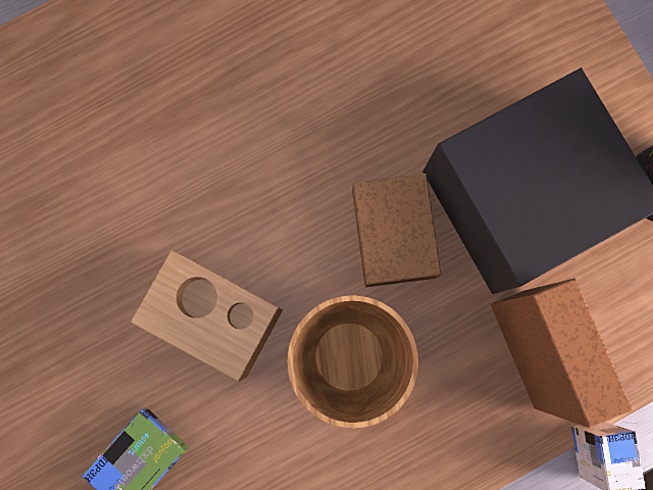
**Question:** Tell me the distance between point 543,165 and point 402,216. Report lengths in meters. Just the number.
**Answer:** 0.094

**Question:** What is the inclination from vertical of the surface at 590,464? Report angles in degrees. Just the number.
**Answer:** 0

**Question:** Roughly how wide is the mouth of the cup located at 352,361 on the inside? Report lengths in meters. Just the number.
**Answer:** 0.066

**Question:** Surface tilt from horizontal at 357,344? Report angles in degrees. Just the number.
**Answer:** 0

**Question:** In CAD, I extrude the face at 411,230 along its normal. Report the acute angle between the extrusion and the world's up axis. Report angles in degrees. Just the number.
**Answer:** 0

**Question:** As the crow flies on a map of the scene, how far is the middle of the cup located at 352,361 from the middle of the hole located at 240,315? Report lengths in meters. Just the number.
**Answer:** 0.072

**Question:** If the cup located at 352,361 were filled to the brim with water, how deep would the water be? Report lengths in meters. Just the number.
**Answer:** 0.087

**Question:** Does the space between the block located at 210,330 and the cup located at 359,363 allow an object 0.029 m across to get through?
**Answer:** nope

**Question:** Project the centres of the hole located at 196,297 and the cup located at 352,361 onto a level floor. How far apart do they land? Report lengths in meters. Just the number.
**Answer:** 0.102

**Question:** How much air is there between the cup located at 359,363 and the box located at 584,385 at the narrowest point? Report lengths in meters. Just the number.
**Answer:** 0.066

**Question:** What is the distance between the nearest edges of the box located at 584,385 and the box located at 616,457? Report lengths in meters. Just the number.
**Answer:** 0.019

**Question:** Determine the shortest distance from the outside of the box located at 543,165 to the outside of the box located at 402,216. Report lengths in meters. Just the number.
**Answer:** 0.004

